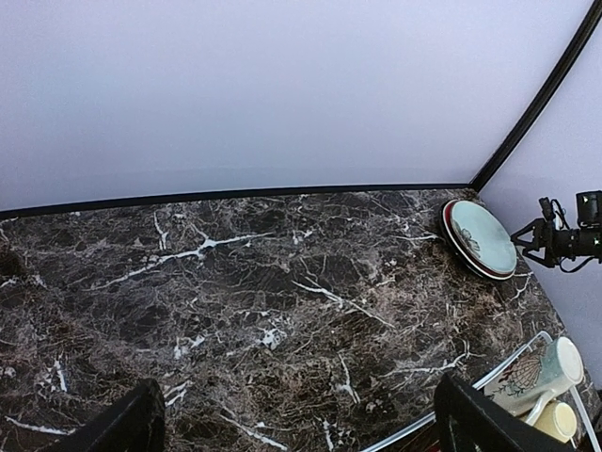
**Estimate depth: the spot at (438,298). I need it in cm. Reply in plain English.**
Seen from the camera, the spot at (438,298) lies at a depth of 51.6 cm.

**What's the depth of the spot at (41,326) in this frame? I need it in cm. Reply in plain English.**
In this image, the depth of the spot at (41,326) is roughly 29.9 cm.

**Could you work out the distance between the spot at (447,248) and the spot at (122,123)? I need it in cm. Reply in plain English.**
From the spot at (447,248) to the spot at (122,123) it is 62.1 cm.

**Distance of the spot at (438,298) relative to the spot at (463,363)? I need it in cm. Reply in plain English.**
Measured in 3D, the distance from the spot at (463,363) to the spot at (438,298) is 12.2 cm.

